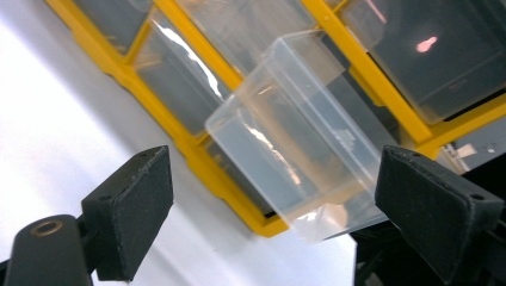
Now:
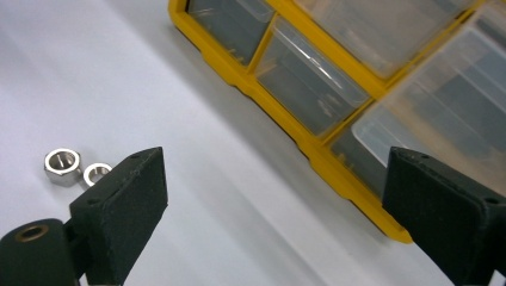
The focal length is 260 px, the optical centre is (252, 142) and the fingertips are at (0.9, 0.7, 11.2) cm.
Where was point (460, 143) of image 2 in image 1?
[306, 146]
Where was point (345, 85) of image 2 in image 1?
[218, 87]
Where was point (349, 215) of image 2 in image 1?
[220, 213]
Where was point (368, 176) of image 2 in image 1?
[240, 177]
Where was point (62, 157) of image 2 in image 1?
out of view
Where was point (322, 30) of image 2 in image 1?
[198, 30]
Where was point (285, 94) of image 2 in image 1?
[165, 91]
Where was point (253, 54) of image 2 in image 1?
[131, 44]
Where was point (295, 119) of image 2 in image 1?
[174, 117]
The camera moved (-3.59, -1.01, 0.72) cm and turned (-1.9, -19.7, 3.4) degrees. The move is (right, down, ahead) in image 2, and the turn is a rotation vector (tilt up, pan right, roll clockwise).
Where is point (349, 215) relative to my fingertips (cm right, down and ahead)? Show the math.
Same point in image 1: (220, 213)
Lens distortion: small
Corrected for the turn = (220, 213) rotated by (1.9, 19.7, -3.4) degrees = (314, 204)
Disparity in x = 314 − 349 = -35 px
Pixels from centre = 314 − 252 = 62 px
Depth = (focal length × move right − pixels from centre × move ahead) / disparity = (260 × (-3.59) − 62 × 0.72) / (-35) = (-933.4 − 44.64) / (-35) = -978.04 / (-35) = 27.9 cm
Right of the camera = (x − centre x) × depth / focal length = (349 − 252) × 27.9 / 260 = 10.4 cm
Down from the camera = (y − centre y) × depth / focal length = (215 − 142) × 27.9 / 260 = 7.8 cm
From the fingertips = (right, down, depth) − fingertips = (10.4, 7.8, 27.9) − (0.9, 0.7, 11.2) = (9.5, 7.1, 16.7) cm
Between the fingers? no
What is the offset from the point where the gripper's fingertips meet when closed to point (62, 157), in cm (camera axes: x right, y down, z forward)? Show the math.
Same point in image 1: out of view, so can't triangulate
Depth ≈ 19.5 cm
Right of the camera ≈ -14.4 cm
Down from the camera ≈ 1.1 cm
From the fingertips = (right, down, depth) − fingertips = (-14.4, 1.1, 19.5) − (0.9, 0.7, 11.2) = (-15.3, 0.4, 8.3) cm
Between the fingers? no
